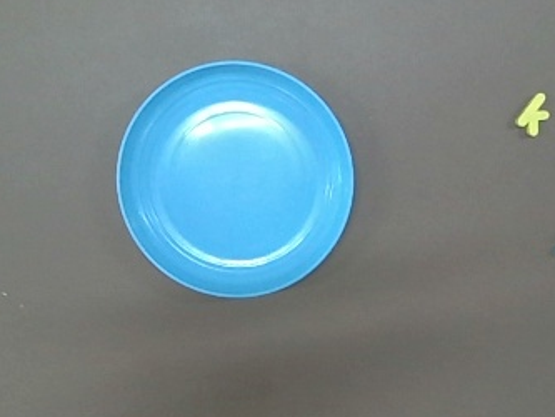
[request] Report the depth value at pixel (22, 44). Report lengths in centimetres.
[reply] Roughly 56 cm.
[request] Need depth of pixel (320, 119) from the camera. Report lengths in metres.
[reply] It's 0.54 m away.
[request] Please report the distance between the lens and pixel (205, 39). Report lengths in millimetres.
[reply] Around 557 mm.
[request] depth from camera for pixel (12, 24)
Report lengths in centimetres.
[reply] Maybe 56 cm.
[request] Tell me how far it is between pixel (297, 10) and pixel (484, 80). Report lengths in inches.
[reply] Roughly 7 in.
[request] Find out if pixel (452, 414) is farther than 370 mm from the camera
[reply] yes
